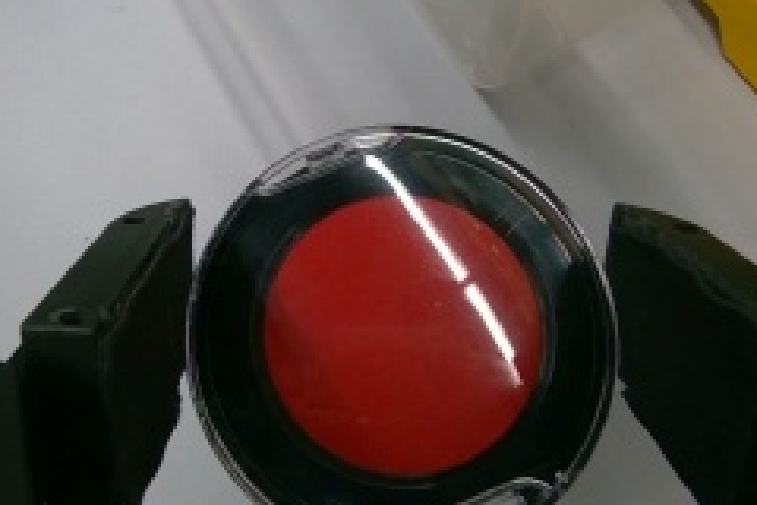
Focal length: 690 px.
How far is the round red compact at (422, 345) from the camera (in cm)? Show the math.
Actual size ≈ 5.1 cm
Endpoints: (190, 345), (613, 345)
Size in pixels = 613 − 190 = 423 px
Distance from the camera = focal length × actual size ÷ size in pixels = 690 × 5.1 ÷ 423 = 8.3 cm
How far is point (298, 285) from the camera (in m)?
0.084
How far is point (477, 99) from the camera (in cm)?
19.9
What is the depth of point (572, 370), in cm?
8.1
